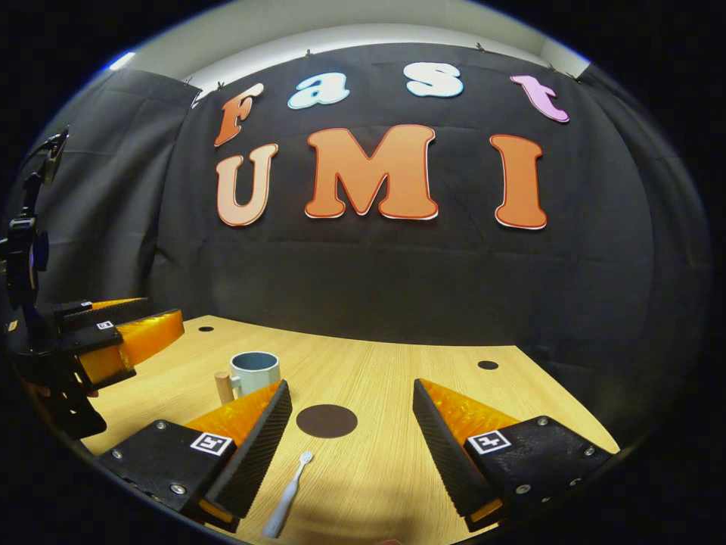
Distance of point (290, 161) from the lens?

About 67.8 centimeters.

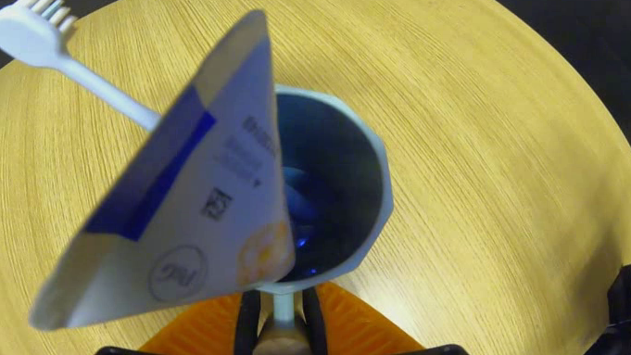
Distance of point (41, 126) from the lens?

About 25.1 centimeters.

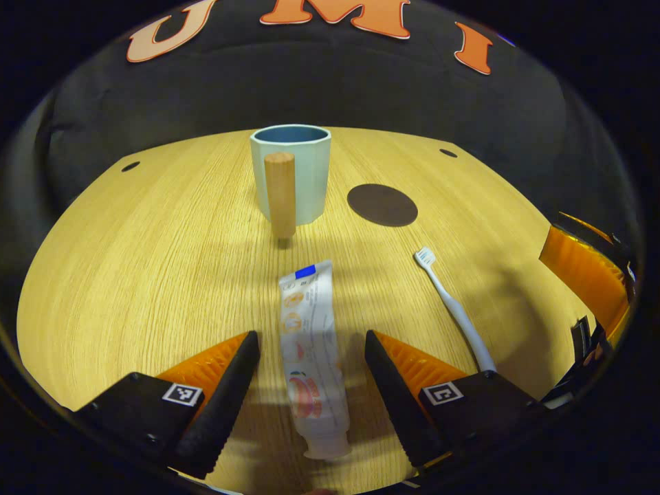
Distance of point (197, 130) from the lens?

About 47.4 centimeters.

